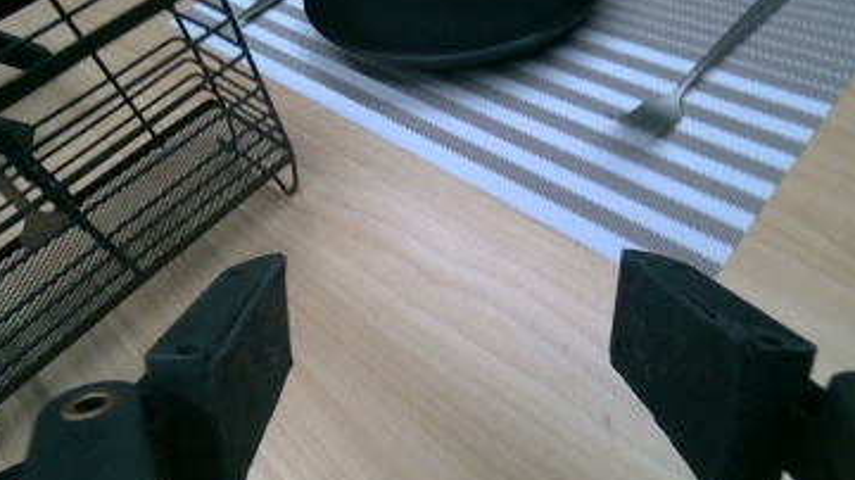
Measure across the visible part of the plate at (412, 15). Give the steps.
Real size ≈ 17.8 cm
Edges: (309, 16), (583, 16)
Apparent size = 583 − 309 = 274 px
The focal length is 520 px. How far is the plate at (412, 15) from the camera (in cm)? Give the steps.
Distance from the camera = focal length × real size / apparent size = 520 × 17.8 / 274 = 33.8 cm
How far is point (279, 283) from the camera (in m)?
0.092
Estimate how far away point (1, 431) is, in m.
0.236
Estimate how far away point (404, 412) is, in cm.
21.3
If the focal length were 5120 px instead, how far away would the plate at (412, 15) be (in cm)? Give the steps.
Distance from the camera = focal length × real size / apparent size = 5120 × 17.8 / 274 = 332.6 cm
